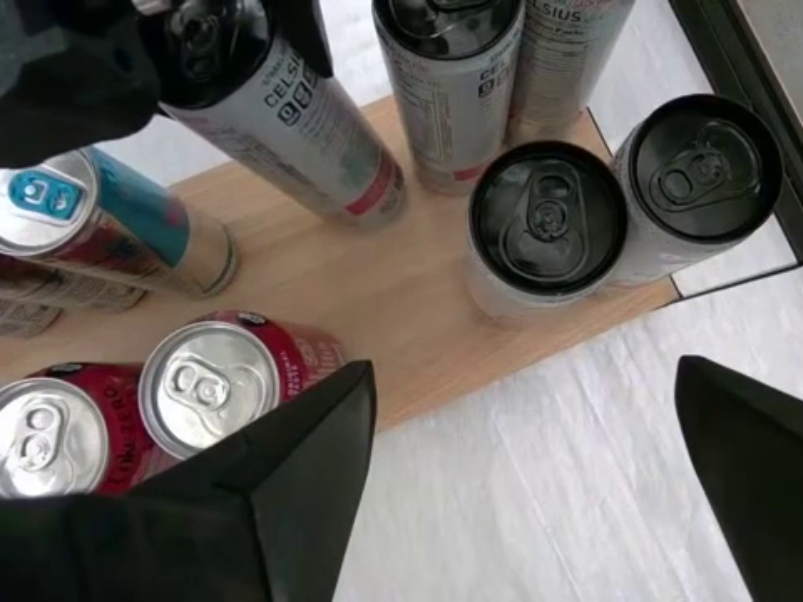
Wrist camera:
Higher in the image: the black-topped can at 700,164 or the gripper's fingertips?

The black-topped can at 700,164.

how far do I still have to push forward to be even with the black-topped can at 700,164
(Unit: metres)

0.093 metres.

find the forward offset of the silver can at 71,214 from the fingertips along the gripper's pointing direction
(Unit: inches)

4.2 inches.

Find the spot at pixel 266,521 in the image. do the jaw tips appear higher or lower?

Higher.

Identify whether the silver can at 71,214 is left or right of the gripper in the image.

Left.

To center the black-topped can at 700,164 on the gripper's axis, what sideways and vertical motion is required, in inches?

2.6 inches to the right and 1.4 inches up.

